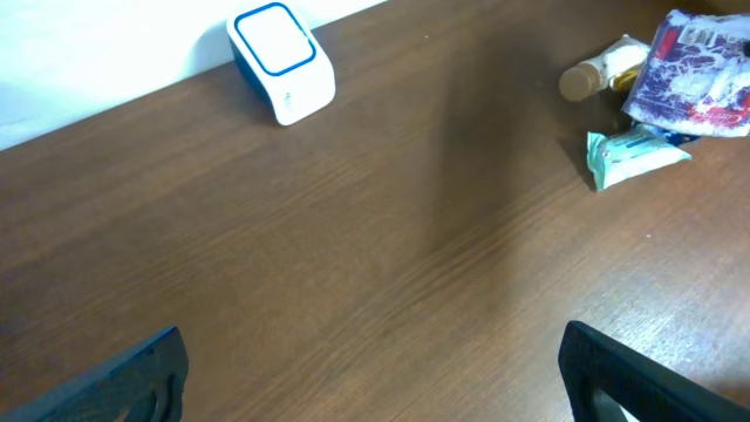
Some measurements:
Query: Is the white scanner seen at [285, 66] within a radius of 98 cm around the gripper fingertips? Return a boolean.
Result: True
